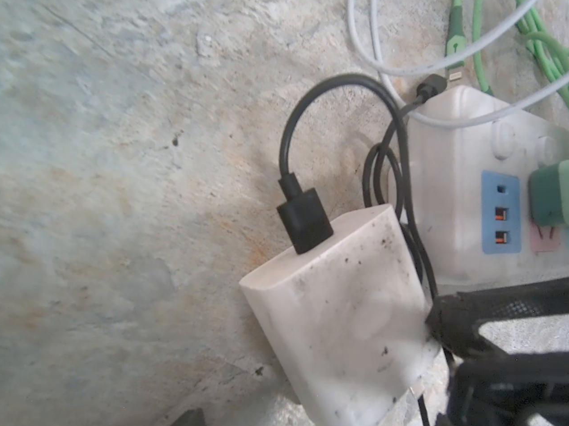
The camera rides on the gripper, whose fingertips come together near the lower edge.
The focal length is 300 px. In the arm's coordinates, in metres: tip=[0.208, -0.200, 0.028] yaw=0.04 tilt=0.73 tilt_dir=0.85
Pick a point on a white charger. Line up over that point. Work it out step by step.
White charger: pixel (337, 325)
Where the gripper would land: (317, 425)
Gap right in the image ≈ 0.002 m
Gap up in the image ≈ 0.030 m
Image right, in the arm's axes = (cos(yaw), sin(yaw)) = (cos(0.04), sin(0.04)) = (0.999, 0.040)
Image up, in the arm's axes = (-sin(yaw), cos(yaw)) = (-0.040, 0.999)
Move = gap right × image right + gap up × image up = 0.002 × (0.999, 0.040) + 0.030 × (-0.040, 0.999) = (0.001, 0.030) m
Goal = tip + move = (0.208, -0.200) + (0.001, 0.030) = (0.209, -0.170) m
Length of the move = √(0.001² + 0.030²) = 0.030 m
Lined up before moving (within 0.02 m)? 0.030 ≥ 0.02, so no
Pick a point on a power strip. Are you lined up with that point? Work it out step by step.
Power strip: pixel (454, 190)
Where the gripper would land: (317, 425)
Gap right in the image ≈ 0.061 m
Gap up in the image ≈ 0.075 m
Image right, in the arm's axes = (cos(yaw), sin(yaw)) = (cos(0.04), sin(0.04)) = (0.999, 0.040)
Image up, in the arm's axes = (-sin(yaw), cos(yaw)) = (-0.040, 0.999)
Move = gap right × image right + gap up × image up = 0.061 × (0.999, 0.040) + 0.075 × (-0.040, 0.999) = (0.058, 0.077) m
Goal = tip + move = (0.208, -0.200) + (0.058, 0.077) = (0.266, -0.123) m
Length of the move = √(0.058² + 0.077²) = 0.096 m
Lined up (within 0.02 m)? 0.096 ≥ 0.02, so no
